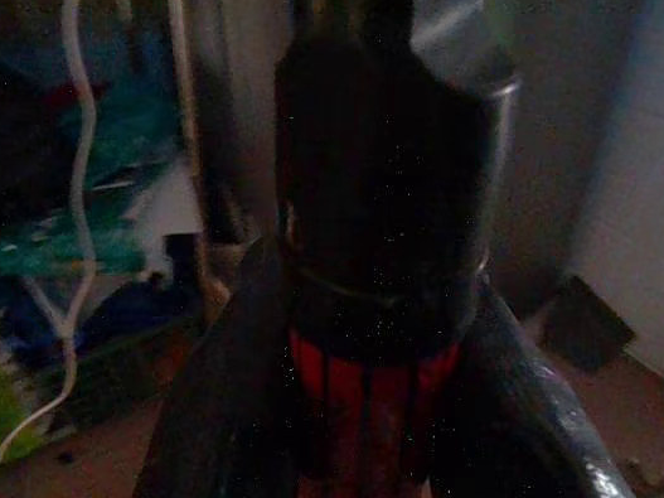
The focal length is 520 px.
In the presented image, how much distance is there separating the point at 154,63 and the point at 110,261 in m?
0.466

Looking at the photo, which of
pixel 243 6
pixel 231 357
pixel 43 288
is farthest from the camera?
pixel 43 288

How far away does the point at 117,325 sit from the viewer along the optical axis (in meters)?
0.827

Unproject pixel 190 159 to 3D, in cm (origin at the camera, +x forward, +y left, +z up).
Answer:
(75.5, 20.9, 13.3)

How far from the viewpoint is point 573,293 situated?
109.7 cm

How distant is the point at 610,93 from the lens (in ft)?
2.808

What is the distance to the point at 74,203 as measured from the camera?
681 millimetres

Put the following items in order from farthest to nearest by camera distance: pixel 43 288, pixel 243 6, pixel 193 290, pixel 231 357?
pixel 193 290, pixel 43 288, pixel 243 6, pixel 231 357

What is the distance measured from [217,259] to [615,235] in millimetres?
747

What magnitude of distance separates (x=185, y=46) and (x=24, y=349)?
0.491 m

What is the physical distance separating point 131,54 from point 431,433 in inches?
39.92

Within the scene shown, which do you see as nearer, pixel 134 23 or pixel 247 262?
pixel 247 262

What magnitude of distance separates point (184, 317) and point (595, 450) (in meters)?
0.871

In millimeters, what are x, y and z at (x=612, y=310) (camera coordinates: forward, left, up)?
(1050, -566, -124)

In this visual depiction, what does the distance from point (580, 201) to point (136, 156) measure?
794mm

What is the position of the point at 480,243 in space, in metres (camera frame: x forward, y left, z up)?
(0.057, -0.016, 0.001)

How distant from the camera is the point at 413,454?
6.9 cm

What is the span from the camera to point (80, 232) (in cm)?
63.9

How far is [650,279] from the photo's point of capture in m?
0.955

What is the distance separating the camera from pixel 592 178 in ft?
3.220

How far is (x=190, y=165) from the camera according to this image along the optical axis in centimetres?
76.4

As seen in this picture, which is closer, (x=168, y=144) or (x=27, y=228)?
(x=27, y=228)

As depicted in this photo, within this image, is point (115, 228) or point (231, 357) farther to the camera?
point (115, 228)
